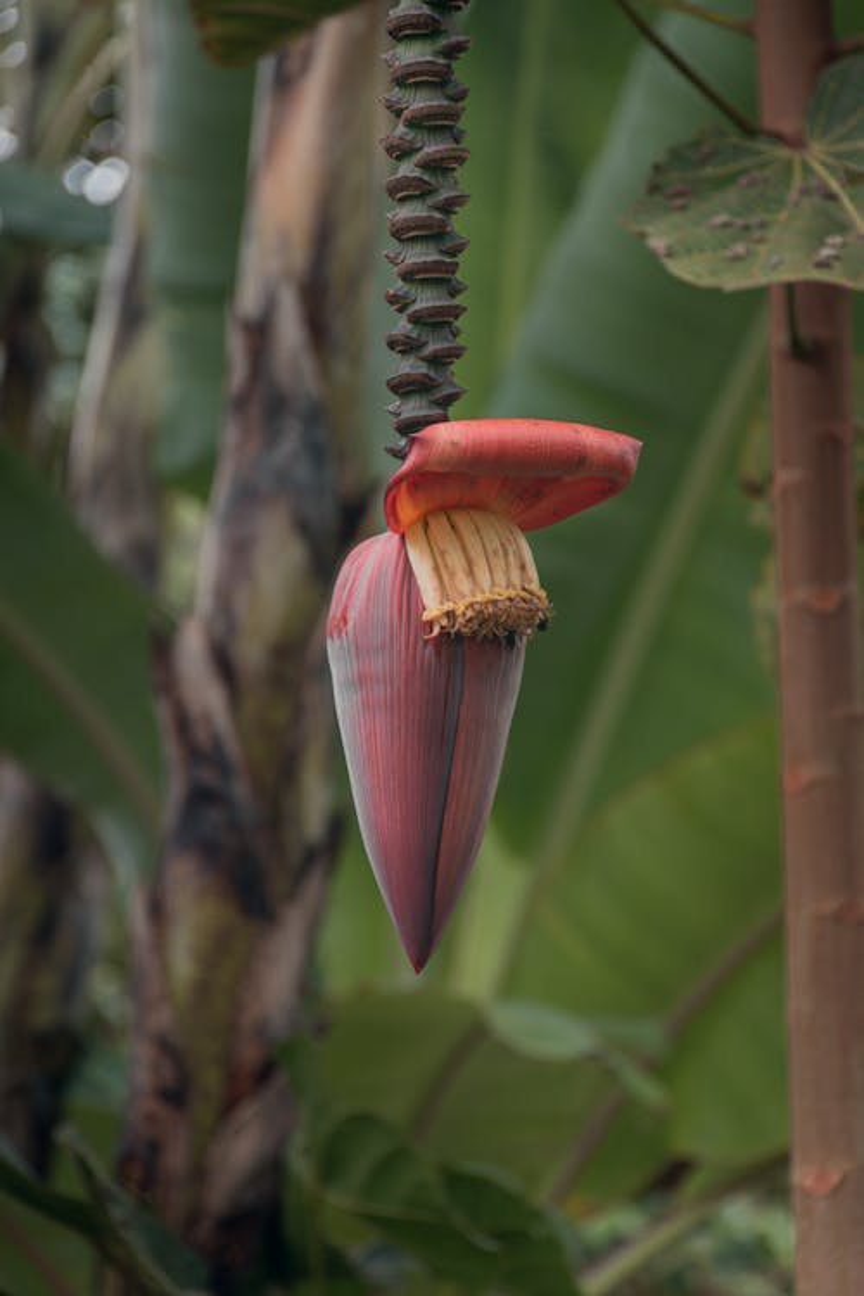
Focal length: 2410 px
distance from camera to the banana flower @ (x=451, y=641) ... 1.08 m
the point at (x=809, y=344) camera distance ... 1.37 m
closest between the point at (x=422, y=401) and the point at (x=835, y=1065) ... the point at (x=422, y=401)
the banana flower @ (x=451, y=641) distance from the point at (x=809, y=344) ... 0.39 m
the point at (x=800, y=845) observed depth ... 1.36 m
